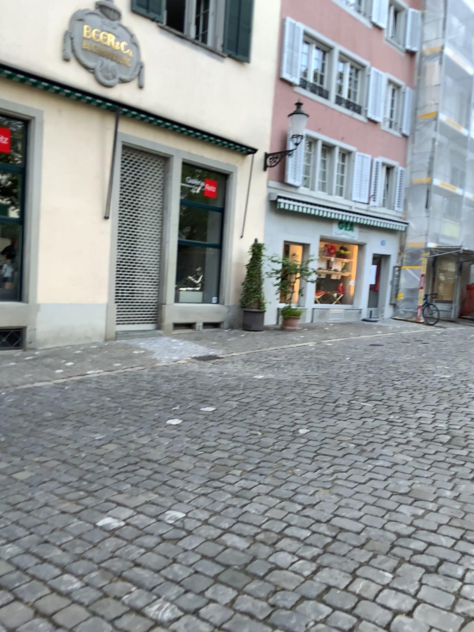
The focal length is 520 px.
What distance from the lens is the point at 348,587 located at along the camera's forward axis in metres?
2.27

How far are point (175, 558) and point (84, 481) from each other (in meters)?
1.23

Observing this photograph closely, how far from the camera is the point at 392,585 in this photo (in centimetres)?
229

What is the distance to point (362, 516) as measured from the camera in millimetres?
2945

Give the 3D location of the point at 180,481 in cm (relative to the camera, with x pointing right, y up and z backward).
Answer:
(-39, -112, -350)

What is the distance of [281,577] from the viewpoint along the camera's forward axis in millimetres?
2357

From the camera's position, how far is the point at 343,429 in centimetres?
460

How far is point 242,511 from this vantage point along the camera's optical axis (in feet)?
9.94

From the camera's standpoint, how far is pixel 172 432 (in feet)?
15.2

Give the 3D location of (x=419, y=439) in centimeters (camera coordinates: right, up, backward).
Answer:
(150, -103, -431)

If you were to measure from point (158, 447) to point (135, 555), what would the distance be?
65.6 inches

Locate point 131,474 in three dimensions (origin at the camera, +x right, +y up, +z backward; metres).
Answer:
(-0.75, -1.12, -3.65)

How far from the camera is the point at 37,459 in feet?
12.9

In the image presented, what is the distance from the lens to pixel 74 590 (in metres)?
2.30
